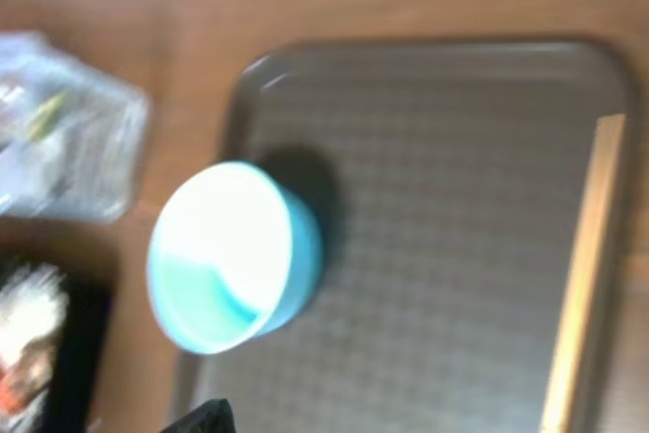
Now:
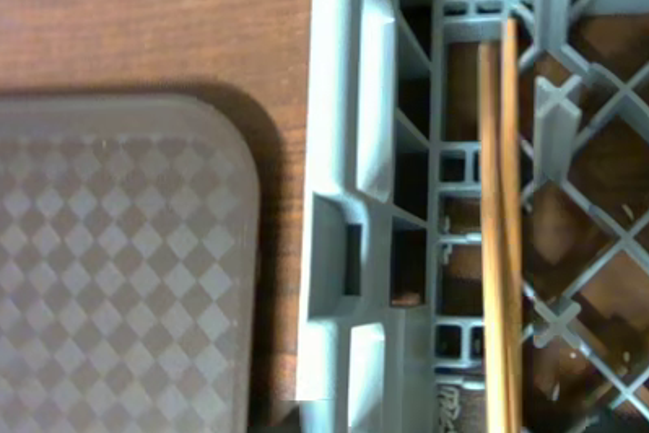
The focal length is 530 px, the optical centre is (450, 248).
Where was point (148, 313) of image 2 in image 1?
[521, 210]
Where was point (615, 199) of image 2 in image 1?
out of view
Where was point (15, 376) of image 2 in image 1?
[411, 247]
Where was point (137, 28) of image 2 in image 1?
out of view
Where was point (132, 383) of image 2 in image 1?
[502, 262]
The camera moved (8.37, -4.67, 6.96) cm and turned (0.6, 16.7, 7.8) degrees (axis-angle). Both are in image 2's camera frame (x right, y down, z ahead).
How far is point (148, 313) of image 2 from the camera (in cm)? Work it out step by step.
In image 1: (521, 210)
Lens distortion: small
Corrected for the turn = (521, 210) rotated by (-0.6, -16.7, -7.8) degrees = (360, 217)
Disparity in x = 360 - 148 = 212 px
Pixels from centre = 360 - 450 = -90 px
Depth = (focal length * move right - pixels from centre * move ahead) / disparity = (530 * 8.37 - (-90) * 6.96) / 212 = (4436.1 - (-626.4)) / 212 = 5062.5 / 212 = 23.9 cm
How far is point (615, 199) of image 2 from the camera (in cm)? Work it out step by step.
In image 1: out of view, so can't triangulate
Depth ~ 20.8 cm
